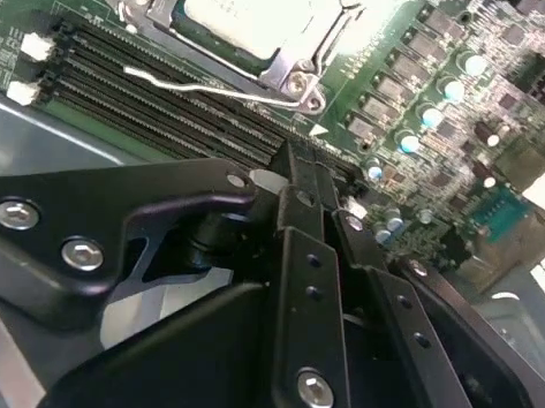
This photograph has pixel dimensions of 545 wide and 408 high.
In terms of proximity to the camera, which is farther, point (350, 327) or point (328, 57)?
point (328, 57)

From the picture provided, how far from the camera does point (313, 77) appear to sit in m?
0.186

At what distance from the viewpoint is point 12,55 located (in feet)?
0.599

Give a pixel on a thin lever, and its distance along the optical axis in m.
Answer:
(202, 90), 0.191 m

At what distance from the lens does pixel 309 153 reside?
0.499 feet

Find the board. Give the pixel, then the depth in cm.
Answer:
(443,68), 19.0 cm

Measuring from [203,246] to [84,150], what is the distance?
11.6 centimetres

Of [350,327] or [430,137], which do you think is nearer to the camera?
[350,327]

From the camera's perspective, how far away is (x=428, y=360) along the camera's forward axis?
7.9 centimetres

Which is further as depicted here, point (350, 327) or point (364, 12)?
point (364, 12)

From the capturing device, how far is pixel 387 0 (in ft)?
0.569

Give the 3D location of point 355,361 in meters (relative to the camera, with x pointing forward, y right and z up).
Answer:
(0.082, 0.015, -0.028)

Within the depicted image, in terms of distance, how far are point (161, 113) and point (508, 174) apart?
0.156 metres

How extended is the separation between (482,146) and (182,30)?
0.142 metres

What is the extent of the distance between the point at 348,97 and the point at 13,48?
139mm

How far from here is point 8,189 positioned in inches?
2.89

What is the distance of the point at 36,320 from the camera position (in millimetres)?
67

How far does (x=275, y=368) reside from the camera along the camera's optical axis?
6.4 centimetres

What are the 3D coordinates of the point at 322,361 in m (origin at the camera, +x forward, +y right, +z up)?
(0.068, 0.007, -0.023)
